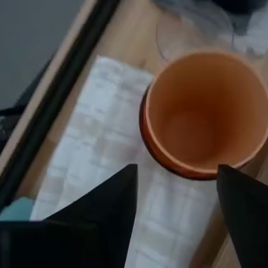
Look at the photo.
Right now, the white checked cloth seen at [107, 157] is 16.3cm from the gripper tips.
